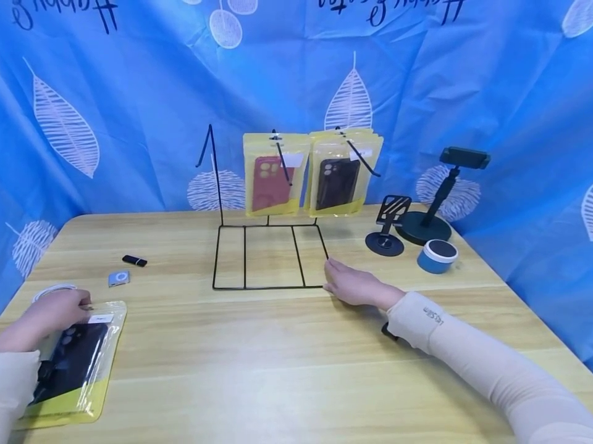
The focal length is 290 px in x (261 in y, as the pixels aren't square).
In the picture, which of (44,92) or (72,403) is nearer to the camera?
(72,403)

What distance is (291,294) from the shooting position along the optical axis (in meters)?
0.587

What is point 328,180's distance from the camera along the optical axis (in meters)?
0.584

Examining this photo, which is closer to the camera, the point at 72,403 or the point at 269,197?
the point at 72,403

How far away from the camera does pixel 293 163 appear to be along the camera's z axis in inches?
21.52

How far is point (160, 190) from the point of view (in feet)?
2.294

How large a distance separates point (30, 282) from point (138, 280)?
0.747ft

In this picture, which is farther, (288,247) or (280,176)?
(288,247)

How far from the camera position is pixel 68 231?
65.3 centimetres

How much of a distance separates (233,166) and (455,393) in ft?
2.124

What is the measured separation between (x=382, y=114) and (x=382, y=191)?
24.1cm

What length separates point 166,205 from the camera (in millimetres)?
744

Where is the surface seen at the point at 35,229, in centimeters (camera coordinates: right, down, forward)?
(-58.3, 2.0, 57.0)

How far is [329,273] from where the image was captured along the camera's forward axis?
1.989 ft

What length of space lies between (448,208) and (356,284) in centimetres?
47.6

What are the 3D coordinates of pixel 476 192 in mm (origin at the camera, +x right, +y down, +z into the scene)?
(426, -78, 753)

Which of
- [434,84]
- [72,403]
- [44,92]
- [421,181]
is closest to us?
[72,403]

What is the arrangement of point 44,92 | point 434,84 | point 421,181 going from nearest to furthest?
point 44,92, point 434,84, point 421,181

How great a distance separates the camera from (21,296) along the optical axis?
49.2 centimetres

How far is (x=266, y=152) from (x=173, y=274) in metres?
0.349

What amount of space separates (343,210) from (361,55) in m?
0.343

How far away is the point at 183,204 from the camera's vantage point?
2.451 feet

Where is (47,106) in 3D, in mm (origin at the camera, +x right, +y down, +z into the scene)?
(-502, -261, 518)
